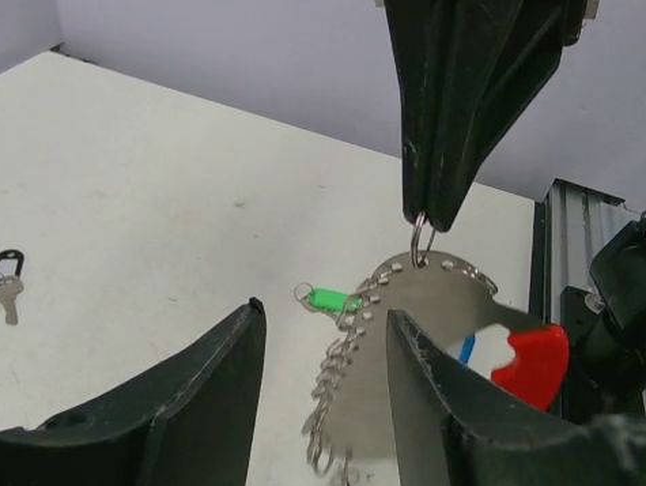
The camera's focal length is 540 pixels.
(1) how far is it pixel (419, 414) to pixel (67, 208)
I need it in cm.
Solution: I get 52.9 centimetres.
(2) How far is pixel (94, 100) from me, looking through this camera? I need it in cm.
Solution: Depth: 68.9 centimetres.
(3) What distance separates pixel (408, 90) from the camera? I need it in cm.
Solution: Close to 15.6 centimetres.
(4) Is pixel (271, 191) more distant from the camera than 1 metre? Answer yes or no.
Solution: No.
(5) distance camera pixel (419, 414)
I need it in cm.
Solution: Estimated at 8.5 centimetres.
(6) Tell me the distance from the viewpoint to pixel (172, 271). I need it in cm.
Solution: Looks like 49.4 centimetres.
